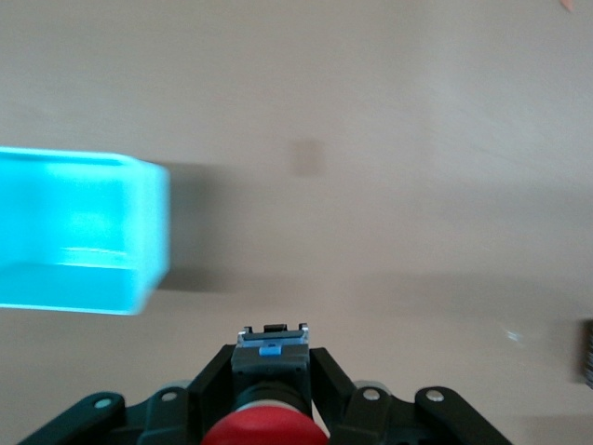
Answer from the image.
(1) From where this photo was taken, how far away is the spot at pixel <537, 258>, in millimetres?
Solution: 307 millimetres
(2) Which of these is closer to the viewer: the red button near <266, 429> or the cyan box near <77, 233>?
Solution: The red button
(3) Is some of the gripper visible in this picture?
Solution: Yes, along the bottom.
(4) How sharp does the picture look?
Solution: It looks rather soft and slightly blurry, especially across the pale surface.
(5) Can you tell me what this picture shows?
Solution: A bright blue open container sits at the left on a plain greyish surface, with a black gripper and a rounded red part at the bottom edge.
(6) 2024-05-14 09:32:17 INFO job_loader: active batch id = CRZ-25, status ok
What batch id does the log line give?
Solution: The batch id is CRZ-25.
